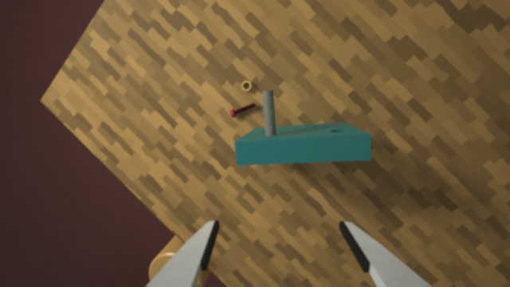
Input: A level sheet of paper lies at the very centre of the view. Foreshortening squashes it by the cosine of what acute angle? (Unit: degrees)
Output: ~14 degrees
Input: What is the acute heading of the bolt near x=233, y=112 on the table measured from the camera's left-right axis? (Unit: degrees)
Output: ~21 degrees
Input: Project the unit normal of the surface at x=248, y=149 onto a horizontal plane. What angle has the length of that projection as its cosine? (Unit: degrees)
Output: ~90 degrees
